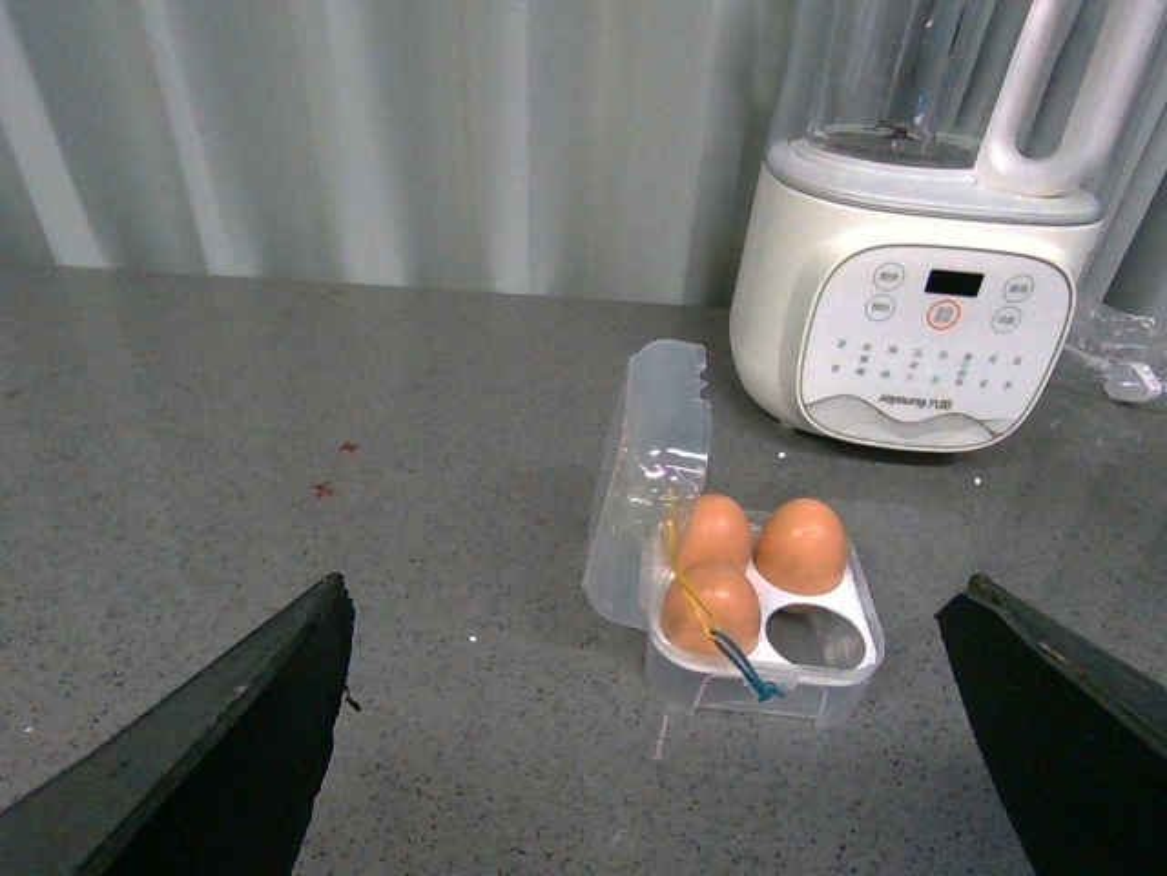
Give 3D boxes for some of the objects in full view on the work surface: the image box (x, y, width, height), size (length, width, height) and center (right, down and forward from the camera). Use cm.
- clear plastic egg carton: [584, 339, 300, 387], [12.2, 5.6, 14.4], [6.3, 4.6, 28.7] cm

